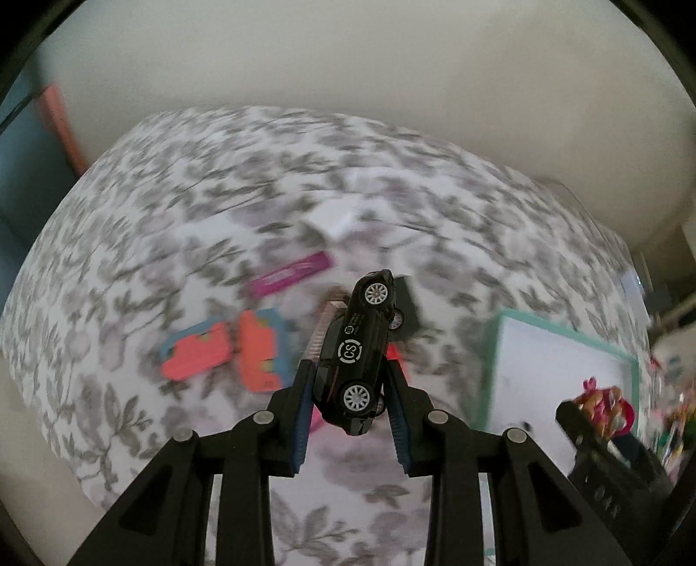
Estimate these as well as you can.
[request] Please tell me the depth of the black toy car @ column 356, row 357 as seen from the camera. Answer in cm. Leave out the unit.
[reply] 10.3
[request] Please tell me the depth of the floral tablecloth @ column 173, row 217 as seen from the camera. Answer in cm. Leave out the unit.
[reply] 28.9
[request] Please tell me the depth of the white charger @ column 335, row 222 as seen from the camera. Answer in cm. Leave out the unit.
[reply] 26.1
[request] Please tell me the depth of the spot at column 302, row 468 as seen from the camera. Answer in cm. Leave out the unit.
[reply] 18.5
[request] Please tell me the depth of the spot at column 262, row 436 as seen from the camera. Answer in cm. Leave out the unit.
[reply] 7.1
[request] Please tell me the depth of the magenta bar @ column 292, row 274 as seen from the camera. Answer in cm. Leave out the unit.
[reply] 25.0
